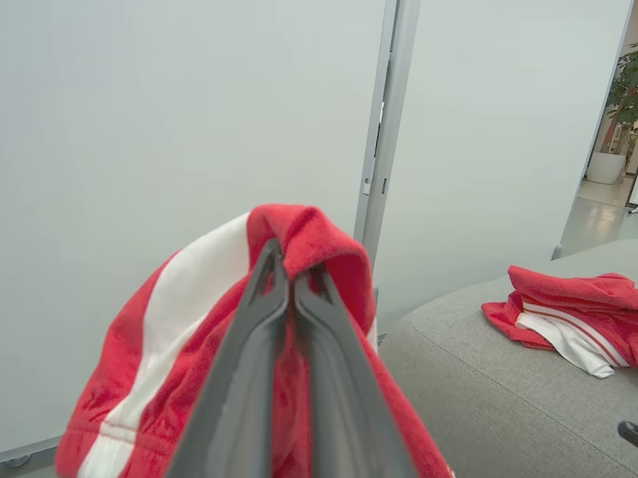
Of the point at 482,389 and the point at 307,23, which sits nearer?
the point at 482,389

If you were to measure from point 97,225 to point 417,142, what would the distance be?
666mm

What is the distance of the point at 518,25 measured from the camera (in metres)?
0.90

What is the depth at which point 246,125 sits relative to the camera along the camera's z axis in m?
0.59

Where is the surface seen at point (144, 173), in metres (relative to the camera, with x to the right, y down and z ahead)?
(-0.258, -0.097, 0.516)

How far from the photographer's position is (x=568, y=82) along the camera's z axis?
43.43 inches

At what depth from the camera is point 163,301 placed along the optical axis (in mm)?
120

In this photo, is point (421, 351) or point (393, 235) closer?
point (421, 351)

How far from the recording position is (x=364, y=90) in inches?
27.89

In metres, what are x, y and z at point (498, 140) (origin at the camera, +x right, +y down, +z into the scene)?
(0.469, -0.260, 1.003)

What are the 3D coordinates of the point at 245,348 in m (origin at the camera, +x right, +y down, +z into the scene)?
(-0.014, 0.021, 0.071)

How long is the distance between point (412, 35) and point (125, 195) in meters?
0.62

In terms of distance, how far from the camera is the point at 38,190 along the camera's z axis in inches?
17.36

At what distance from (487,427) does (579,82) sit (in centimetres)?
112.7

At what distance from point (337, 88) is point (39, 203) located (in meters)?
0.52

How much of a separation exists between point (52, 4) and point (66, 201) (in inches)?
9.61

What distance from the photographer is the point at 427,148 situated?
0.86 m

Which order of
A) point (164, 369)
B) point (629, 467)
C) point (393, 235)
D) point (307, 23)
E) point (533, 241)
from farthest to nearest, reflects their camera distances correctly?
1. point (533, 241)
2. point (393, 235)
3. point (307, 23)
4. point (629, 467)
5. point (164, 369)

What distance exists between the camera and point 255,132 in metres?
0.60

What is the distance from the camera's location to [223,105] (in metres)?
0.55

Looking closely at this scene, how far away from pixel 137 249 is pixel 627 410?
65.3 centimetres

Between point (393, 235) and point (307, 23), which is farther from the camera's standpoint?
point (393, 235)

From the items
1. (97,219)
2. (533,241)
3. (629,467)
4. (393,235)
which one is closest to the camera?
(629,467)
